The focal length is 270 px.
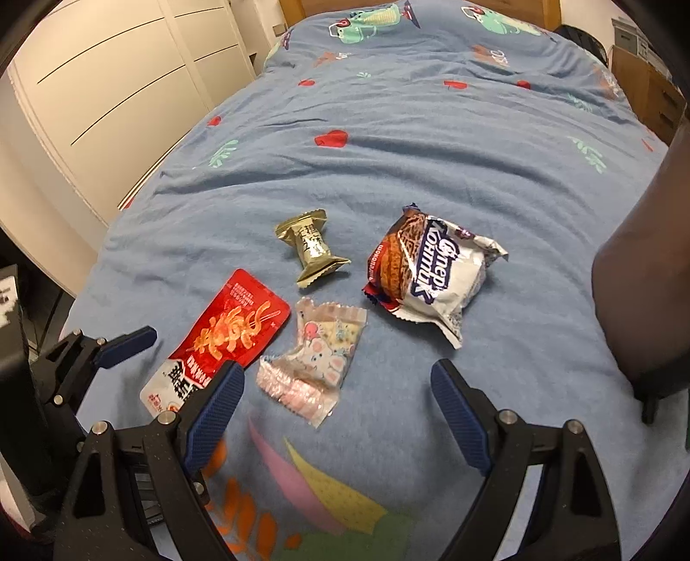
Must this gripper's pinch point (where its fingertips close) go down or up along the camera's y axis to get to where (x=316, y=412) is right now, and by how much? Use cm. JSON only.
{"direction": "down", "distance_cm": 3.0}

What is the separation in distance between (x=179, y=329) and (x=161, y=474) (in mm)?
169

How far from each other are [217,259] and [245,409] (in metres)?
0.13

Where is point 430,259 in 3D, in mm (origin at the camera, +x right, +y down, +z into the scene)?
(50, -16, 137)

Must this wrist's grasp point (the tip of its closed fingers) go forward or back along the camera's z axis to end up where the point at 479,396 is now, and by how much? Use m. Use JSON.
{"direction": "back", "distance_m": 0.048}

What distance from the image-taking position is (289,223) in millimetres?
186

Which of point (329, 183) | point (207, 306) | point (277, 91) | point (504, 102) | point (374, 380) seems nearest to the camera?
point (374, 380)

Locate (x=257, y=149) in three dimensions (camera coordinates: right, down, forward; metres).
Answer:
(-0.106, -0.184, 0.304)

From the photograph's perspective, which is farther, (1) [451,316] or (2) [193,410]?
(1) [451,316]

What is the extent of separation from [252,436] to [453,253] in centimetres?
15.9

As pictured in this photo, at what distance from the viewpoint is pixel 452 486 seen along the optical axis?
0.10 metres

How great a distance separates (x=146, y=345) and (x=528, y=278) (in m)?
0.28

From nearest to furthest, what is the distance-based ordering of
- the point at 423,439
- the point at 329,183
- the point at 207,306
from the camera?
the point at 423,439
the point at 207,306
the point at 329,183

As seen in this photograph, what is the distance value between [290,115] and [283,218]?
26.4 cm

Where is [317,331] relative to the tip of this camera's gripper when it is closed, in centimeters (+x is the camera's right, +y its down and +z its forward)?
(-1.2, -1.4, 1.0)

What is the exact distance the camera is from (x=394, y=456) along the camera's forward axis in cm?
11.6

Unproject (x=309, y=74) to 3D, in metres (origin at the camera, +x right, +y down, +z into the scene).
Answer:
(-0.078, -0.598, 0.556)

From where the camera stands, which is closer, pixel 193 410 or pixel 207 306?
pixel 193 410

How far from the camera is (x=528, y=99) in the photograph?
0.29m

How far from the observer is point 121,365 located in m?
0.19

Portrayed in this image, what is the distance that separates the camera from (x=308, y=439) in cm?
13.0

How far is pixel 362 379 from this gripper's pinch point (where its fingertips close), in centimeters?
2.2

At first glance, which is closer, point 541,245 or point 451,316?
point 451,316

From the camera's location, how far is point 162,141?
2.410ft

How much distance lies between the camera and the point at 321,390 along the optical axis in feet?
0.45

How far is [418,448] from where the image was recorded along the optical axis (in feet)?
0.38

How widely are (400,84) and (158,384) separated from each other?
0.53m
